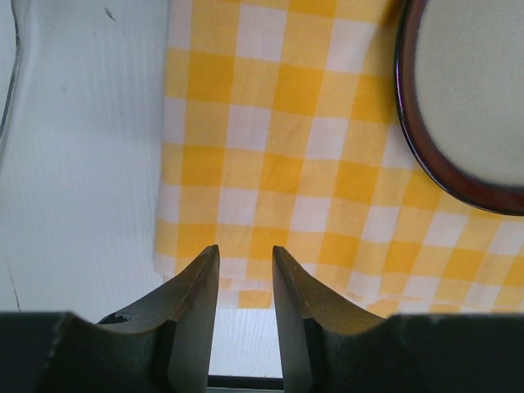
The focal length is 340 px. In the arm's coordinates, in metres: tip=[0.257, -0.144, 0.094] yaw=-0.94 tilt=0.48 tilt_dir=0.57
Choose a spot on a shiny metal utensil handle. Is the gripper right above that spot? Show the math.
Shiny metal utensil handle: at (0, 139)
Spot straight below the gripper: (241, 192)
Error right in the picture ≈ -0.148 m
Error up in the picture ≈ 0.034 m
Picture right, in the arm's axes = (cos(yaw), sin(yaw)) = (cos(-0.94), sin(-0.94)) = (0.590, -0.808)
Picture up, in the arm's axes = (-sin(yaw), cos(yaw)) = (0.808, 0.590)
Move = error right * picture right + error up * picture up = -0.148 * (0.590, -0.808) + 0.034 * (0.808, 0.590) = (-0.060, 0.140) m
Goal = tip + move = (0.257, -0.144) + (-0.060, 0.140) = (0.197, -0.004) m
Length of the move = sqrt((-0.060)^2 + 0.140^2) = 0.152 m
Lined up (within 0.02 m)? 0.152 >= 0.02, so no
